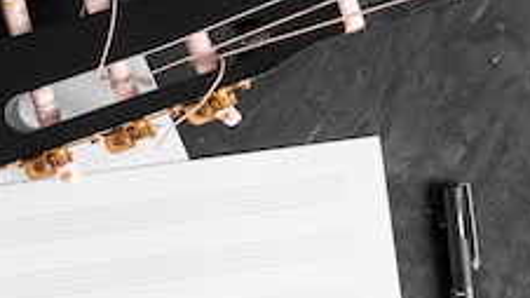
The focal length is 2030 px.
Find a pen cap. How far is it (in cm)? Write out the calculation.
Position in the image: (463, 226)
Endpoints: (456, 184), (467, 268)
Size in pixels = √((467 − 456)² + (268 − 184)²) = 85 px
Real size ≈ 3.6 cm
Depth = focal length × real size ÷ size in pixels = 2030 × 3.6 ÷ 85 = 86.0 cm
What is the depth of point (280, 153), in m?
0.862
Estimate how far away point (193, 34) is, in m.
0.766
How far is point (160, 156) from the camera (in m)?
0.856
